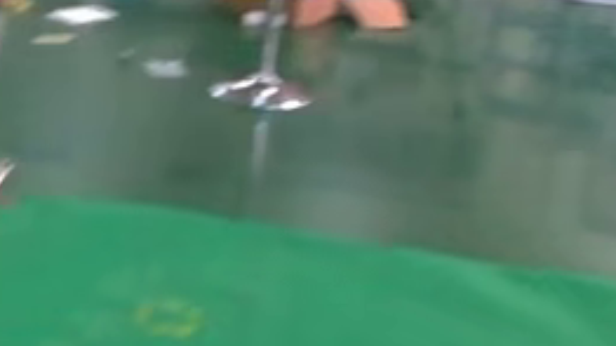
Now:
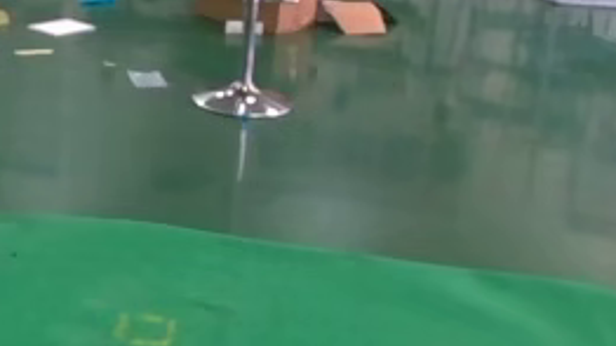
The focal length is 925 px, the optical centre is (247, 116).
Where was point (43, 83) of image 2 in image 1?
[62, 70]
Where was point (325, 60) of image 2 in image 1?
[345, 53]
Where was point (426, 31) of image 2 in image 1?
[446, 27]
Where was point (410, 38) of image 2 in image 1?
[430, 34]
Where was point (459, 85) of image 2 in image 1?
[478, 82]
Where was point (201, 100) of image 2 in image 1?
[217, 90]
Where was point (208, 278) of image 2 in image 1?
[229, 267]
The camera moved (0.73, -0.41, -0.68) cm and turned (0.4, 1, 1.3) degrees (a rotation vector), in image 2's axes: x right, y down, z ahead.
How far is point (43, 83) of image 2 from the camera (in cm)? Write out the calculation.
Same point in image 1: (62, 70)
Lens distortion: small
With the camera's turn undone = (62, 70) rotated by (-0.4, -1, -1.3) degrees = (44, 81)
Parallax in y = 81 - 83 = -2 px, too small to triangulate
Estimated depth ≈ 332.2 cm
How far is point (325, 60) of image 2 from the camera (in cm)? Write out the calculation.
Same point in image 1: (345, 53)
Lens distortion: small
With the camera's turn undone = (345, 53) rotated by (-0.4, -1, -1.3) degrees = (327, 58)
Parallax in x = 327 - 325 = 2 px, too small to triangulate
Estimated depth ≈ 374.7 cm
